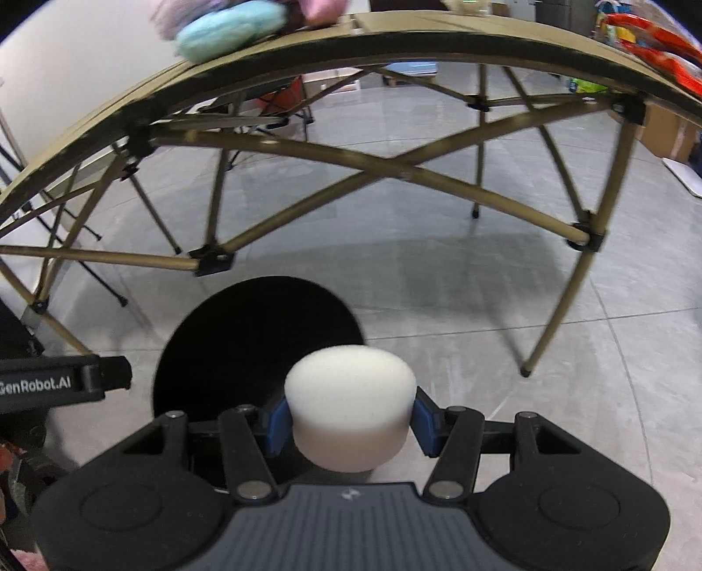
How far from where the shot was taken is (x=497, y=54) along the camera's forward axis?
0.106 meters

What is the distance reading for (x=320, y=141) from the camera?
1.106 m

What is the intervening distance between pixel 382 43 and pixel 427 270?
577 millimetres

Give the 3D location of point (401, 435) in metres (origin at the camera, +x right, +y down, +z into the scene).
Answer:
(0.019, 0.045, 0.117)

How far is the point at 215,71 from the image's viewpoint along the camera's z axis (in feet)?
0.370

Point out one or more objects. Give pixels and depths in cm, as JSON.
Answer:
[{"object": "white foam puck", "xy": [351, 408], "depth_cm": 10.9}, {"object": "black bin", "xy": [259, 333], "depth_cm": 39.1}]

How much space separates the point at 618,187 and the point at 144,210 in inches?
55.51

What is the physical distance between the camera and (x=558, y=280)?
0.603 meters

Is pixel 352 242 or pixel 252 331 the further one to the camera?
pixel 352 242

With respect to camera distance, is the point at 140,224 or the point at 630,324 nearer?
the point at 630,324

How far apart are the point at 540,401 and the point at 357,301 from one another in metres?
0.391

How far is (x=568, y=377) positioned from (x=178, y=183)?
144.5 centimetres

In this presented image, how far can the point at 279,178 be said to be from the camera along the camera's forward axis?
3.200 ft

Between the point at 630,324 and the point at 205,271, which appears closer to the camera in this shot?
the point at 205,271

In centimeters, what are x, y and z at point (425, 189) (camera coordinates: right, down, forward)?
(19.9, -35.3, 83.1)

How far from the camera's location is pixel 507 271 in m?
0.635

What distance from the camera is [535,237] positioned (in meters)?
0.680

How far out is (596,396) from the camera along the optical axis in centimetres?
45.1
